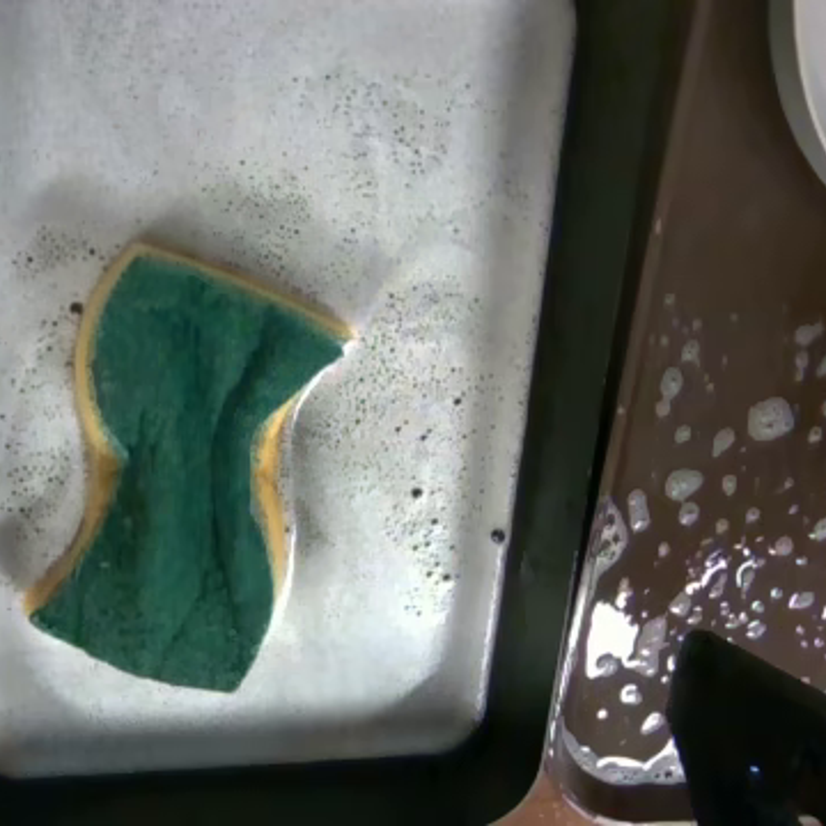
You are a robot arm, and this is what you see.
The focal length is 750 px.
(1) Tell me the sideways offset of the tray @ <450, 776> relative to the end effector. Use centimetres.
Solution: Right 5.4 centimetres.
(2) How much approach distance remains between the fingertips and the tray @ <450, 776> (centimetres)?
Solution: 11.9 centimetres.
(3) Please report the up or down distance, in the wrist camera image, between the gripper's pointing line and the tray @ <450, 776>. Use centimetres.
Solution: Down 17.2 centimetres.
